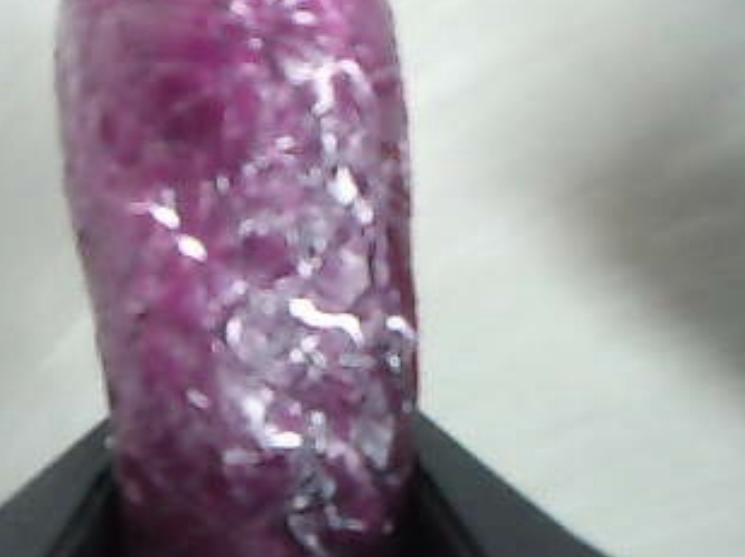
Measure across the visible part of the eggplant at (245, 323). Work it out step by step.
Real span ≈ 2.9 cm
Edge pixels: (97, 337), (414, 308)
Apparent span = √((414 − 97)² + (337 − 308)²) = 318 px
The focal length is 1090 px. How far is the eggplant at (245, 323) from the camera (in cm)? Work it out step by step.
Distance from the camera = focal length × real span / apparent span = 1090 × 2.9 / 318 = 9.9 cm
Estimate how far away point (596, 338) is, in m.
0.396
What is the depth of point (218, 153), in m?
0.092
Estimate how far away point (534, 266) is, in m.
0.407
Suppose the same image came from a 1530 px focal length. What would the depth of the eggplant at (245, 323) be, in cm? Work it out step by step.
Distance from the camera = focal length × real span / apparent span = 1530 × 2.9 / 318 = 14.0 cm
